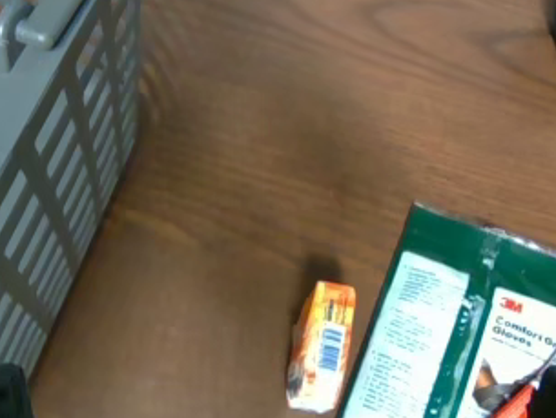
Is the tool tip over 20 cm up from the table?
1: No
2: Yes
2
